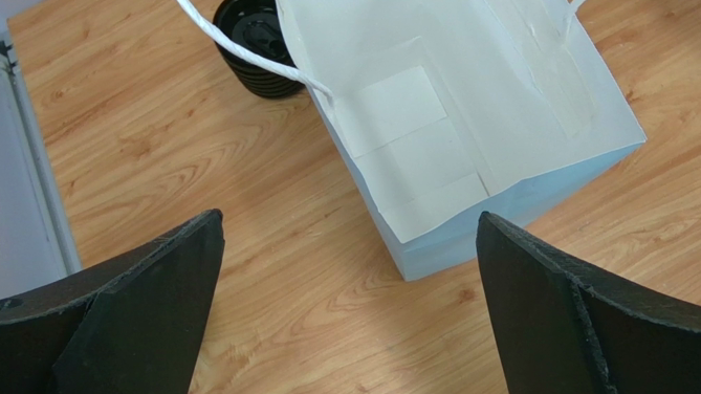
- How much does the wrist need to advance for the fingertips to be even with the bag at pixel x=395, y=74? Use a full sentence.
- The fingertips would draw even with the bag after a forward move of 31.8 cm.
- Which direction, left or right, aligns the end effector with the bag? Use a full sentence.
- The bag is positioned to the gripper's right.
